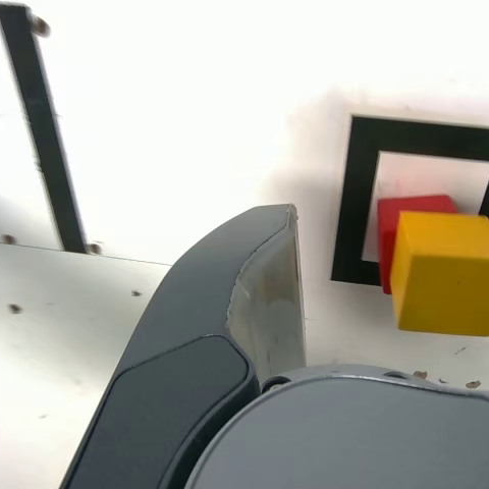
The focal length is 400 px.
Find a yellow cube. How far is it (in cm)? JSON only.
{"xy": [453, 264], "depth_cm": 15.9}
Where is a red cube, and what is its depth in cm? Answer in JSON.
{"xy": [390, 208], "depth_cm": 22.0}
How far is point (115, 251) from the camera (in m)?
0.27
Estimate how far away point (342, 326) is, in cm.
28.1
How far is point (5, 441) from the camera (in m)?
0.41
